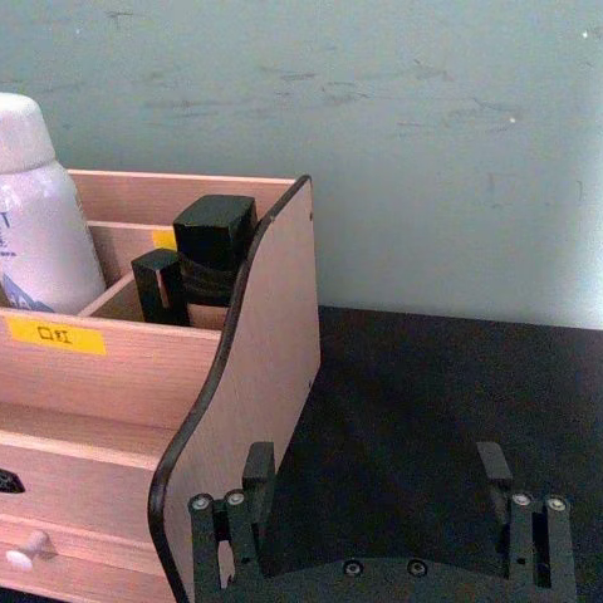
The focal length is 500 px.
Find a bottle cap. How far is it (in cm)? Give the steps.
Location: (0, 137)
Endpoints: (3, 93), (3, 172)
Span in pixels = 172 - 93 = 79 px
Actual span ≈ 3.3 cm
Depth = focal length × actual span / span in pixels = 500 × 3.3 / 79 = 20.9 cm
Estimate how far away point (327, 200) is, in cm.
39.0
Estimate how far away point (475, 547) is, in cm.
23.4
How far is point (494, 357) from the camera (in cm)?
35.5
